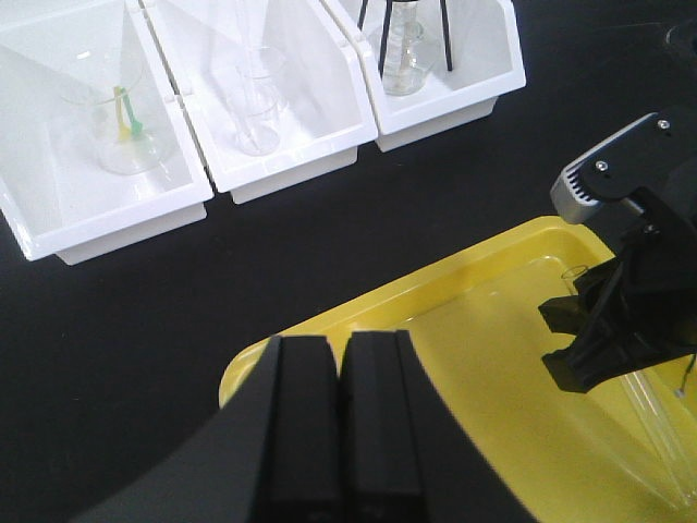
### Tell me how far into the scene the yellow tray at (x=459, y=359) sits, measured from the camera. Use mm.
I'd estimate 423 millimeters.

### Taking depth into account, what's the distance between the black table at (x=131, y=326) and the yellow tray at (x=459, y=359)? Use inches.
Looks like 10.7 inches.

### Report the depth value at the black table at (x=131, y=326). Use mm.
Approximately 451 millimeters.

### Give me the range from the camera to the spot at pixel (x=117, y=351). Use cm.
43.9 centimeters, roughly.

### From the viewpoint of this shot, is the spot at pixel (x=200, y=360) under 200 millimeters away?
nope

